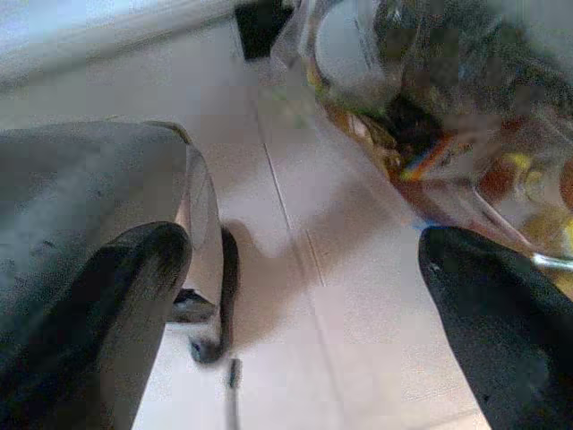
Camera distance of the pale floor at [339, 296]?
0.591 meters
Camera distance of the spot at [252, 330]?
0.585 meters
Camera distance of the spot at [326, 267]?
0.591 meters
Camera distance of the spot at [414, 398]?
0.602 meters
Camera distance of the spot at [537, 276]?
0.068 meters
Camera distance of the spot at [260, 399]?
0.590 meters
